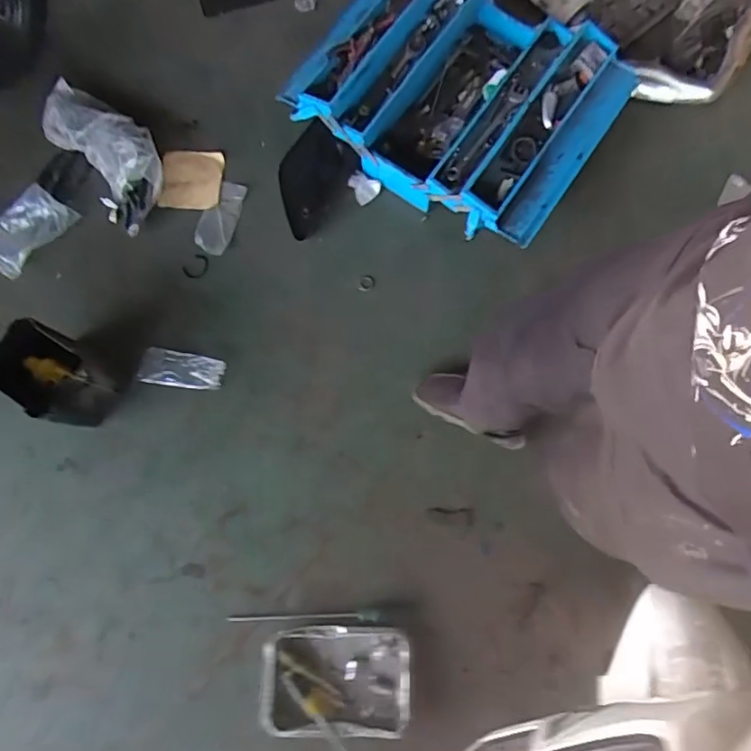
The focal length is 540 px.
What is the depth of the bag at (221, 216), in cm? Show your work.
Edge pixels: (232, 182), (206, 254)
Actual size ≈ 18.8 cm
Size in the image = √((232 - 206)² + (254 - 182)²) = 77 px
Depth = focal length × actual size / size in the image = 540 × 18.8 / 77 = 131.8 cm
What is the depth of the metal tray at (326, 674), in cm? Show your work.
Edge pixels: (261, 681), (411, 681)
Actual size ≈ 31.4 cm
Size in the image = 411 - 261 = 150 px
Depth = focal length × actual size / size in the image = 540 × 31.4 / 150 = 113.0 cm
